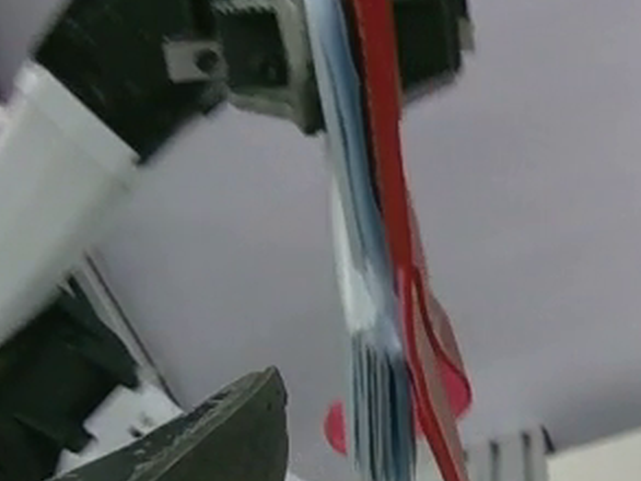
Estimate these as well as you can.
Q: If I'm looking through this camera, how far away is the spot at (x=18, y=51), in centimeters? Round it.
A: Roughly 74cm.
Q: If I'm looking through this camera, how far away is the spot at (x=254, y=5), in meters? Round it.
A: Somewhere near 0.24m.
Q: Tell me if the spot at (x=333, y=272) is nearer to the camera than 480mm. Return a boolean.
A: False
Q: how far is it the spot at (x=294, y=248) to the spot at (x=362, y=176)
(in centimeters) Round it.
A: About 61cm.
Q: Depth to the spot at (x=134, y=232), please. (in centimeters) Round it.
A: Roughly 80cm from the viewpoint.
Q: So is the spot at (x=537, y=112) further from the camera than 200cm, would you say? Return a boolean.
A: False
